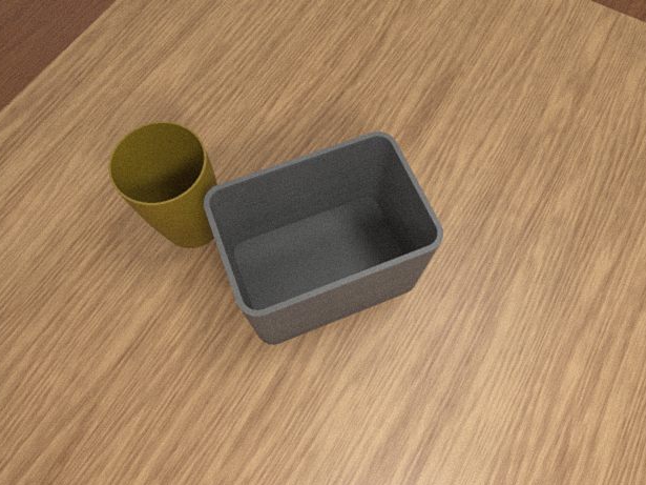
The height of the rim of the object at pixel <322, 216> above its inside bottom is 11.9 cm.
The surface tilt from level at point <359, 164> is 90°.
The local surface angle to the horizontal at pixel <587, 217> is 0°.
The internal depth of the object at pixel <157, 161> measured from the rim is 11.9 cm.
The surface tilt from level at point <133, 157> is 88°.
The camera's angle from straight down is 22°.
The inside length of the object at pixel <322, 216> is 17.1 cm.
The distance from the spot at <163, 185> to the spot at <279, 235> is 13.7 cm.
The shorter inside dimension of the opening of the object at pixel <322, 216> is 11.5 cm.
